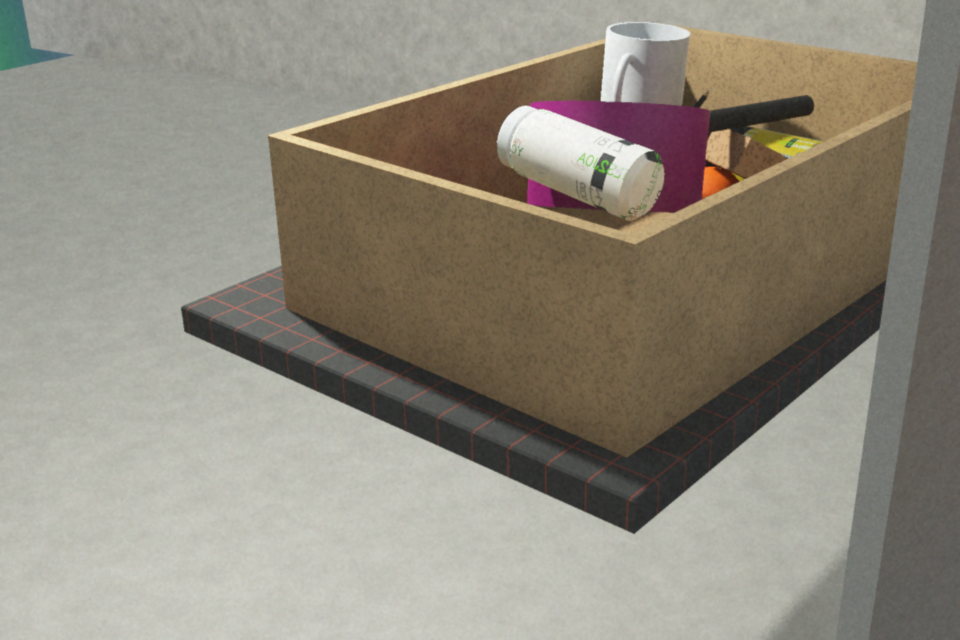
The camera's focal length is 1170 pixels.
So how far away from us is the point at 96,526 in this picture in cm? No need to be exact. It's 217 cm away.
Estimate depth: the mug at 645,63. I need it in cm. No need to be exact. It's 123 cm away.
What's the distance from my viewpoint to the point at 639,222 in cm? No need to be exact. The point at 639,222 sits about 129 cm away.
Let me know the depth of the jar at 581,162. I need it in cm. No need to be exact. Estimated at 97 cm.
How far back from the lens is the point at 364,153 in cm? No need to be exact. Maybe 111 cm.
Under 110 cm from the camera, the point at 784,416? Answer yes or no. No
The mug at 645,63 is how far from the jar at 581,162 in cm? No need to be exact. Approximately 31 cm.
